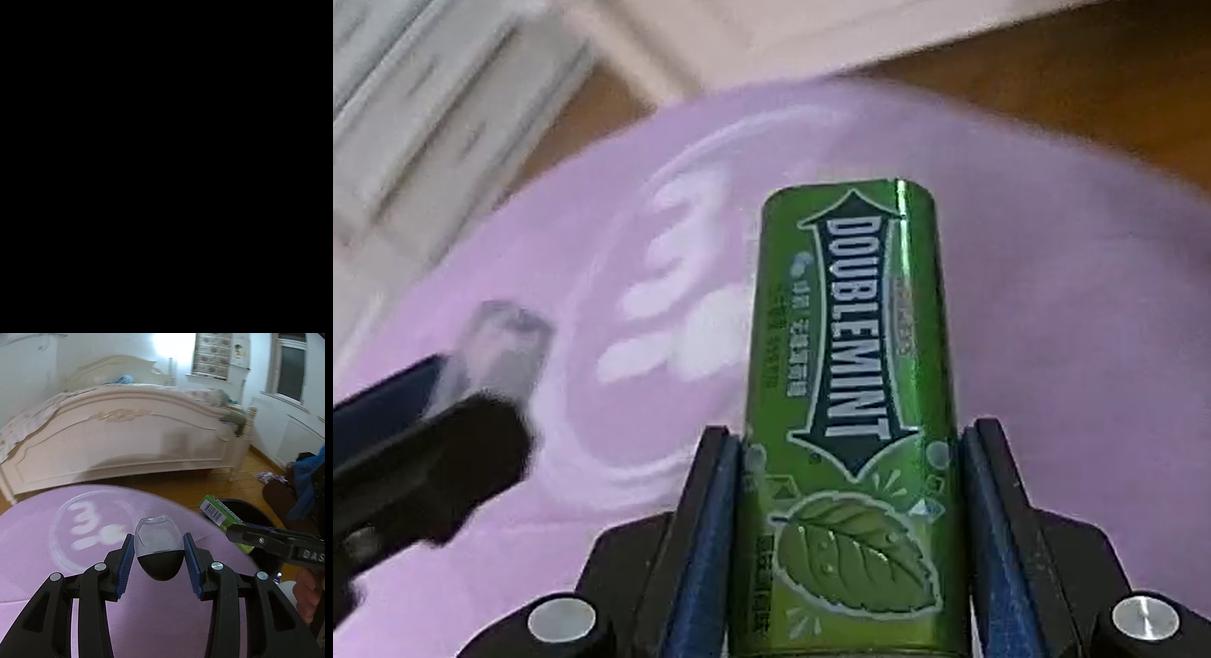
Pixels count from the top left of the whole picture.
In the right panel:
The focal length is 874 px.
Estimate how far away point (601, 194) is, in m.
0.379
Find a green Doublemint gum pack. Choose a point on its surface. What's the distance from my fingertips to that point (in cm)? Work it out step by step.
Where the fingertips would meet: pixel (843, 488), depth ~ 12.9 cm
Green Doublemint gum pack: pixel (851, 424), depth ~ 11.3 cm
Ahead = object depth - fingertip depth = 11.3 - 12.9 = -1.6 cm
Right of the fingertips ~ 0.1 cm
Down from the fingertips ~ -1.3 cm
Straight-line distance = sqrt(ahead**2 + right**2 + down**2) = sqrt((-1.6)**2 + 0.1**2 + (-1.3)**2) = 2.1 cm
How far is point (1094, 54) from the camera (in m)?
1.147
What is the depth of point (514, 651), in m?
0.073
